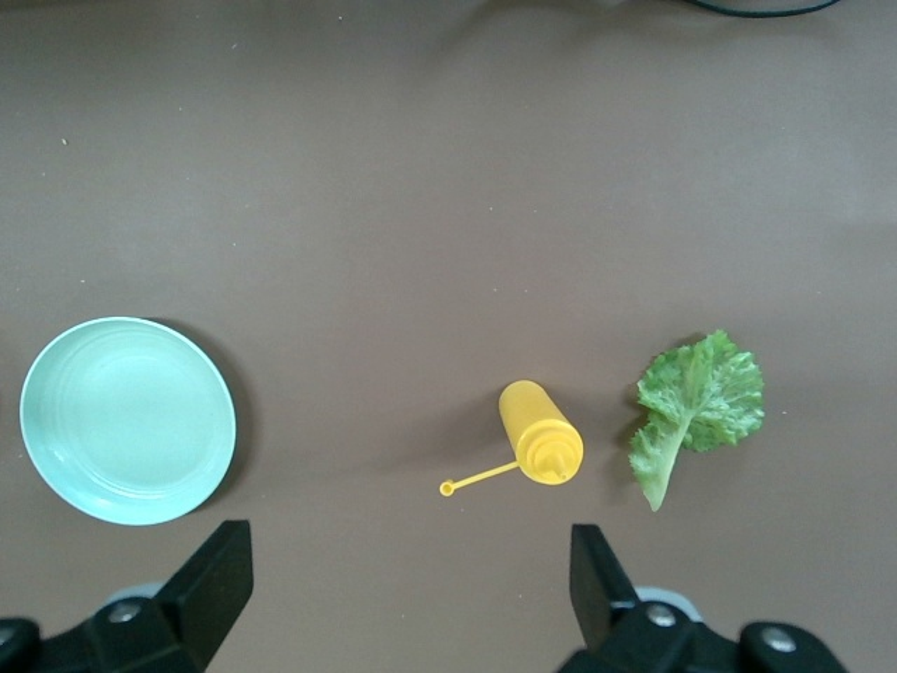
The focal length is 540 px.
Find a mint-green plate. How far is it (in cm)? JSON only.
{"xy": [129, 421], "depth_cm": 52.0}
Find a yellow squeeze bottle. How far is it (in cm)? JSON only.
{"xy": [547, 442], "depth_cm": 37.8}
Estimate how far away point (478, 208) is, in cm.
50.1
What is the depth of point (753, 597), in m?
0.550
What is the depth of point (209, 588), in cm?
12.3
